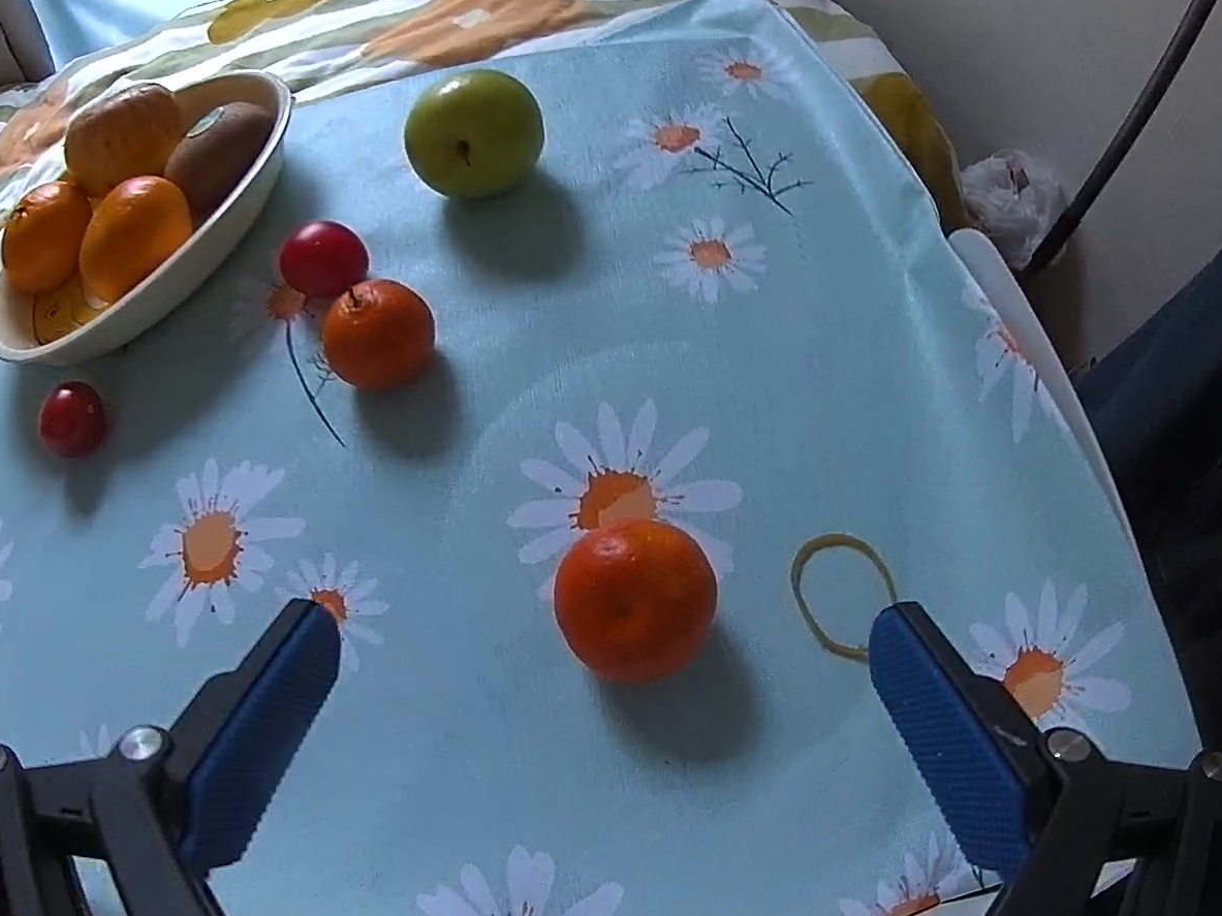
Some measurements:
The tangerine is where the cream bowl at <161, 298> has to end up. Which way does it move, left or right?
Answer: right
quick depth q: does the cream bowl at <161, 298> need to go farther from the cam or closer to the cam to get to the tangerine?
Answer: closer
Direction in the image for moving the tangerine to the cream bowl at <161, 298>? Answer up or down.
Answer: up
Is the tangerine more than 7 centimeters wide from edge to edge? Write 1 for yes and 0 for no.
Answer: 0
